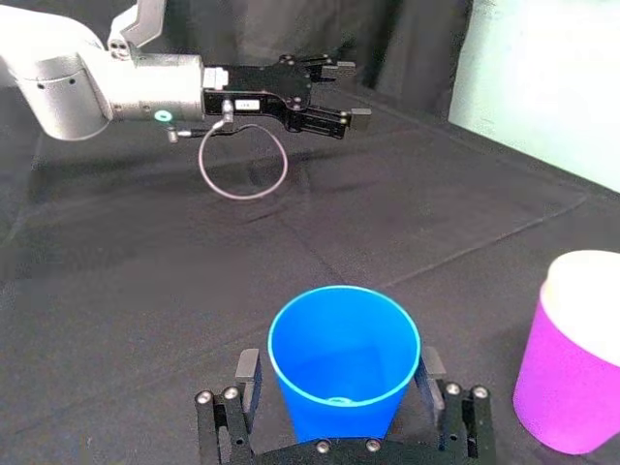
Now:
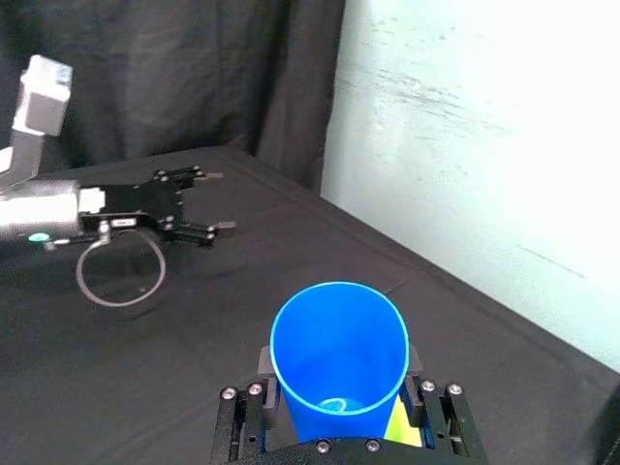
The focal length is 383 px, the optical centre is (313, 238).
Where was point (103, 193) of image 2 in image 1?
[226, 72]
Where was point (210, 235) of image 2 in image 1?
[343, 120]
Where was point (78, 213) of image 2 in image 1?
[202, 90]
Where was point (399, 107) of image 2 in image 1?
[557, 18]
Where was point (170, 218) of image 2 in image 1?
[297, 99]
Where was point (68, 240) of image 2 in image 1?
[190, 132]
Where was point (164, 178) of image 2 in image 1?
[290, 62]
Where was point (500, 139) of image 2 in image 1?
out of view
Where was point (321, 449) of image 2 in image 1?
on the gripper
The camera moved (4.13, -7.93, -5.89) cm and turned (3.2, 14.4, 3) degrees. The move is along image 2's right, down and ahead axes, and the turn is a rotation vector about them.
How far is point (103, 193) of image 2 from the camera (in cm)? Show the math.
In image 1: (226, 72)
Lens distortion: small
Without the rotation = (226, 72) rotated by (-3.2, -14.4, -3) degrees = (111, 90)
Shift in y = 90 - 193 = -103 px
Pixels from centre = 90 - 238 = -148 px
Depth = (focal length · move down - pixels from centre · move ahead) / shift = (383 · (-7.93) - (-148) · (-5.89)) / (-103) = (-3037.19 - 871.72) / (-103) = -3908.91 / (-103) = 38.0 cm
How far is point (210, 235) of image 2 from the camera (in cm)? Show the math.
In image 1: (343, 120)
Lens distortion: small
Without the rotation = (343, 120) rotated by (-3.2, -14.4, -3) degrees = (241, 143)
Shift in y = 143 - 235 = -92 px
Pixels from centre = 143 - 238 = -95 px
Depth = (focal length · move down - pixels from centre · move ahead) / shift = (383 · (-7.93) - (-95) · (-5.89)) / (-92) = (-3037.19 - 559.55) / (-92) = -3596.74 / (-92) = 39.1 cm
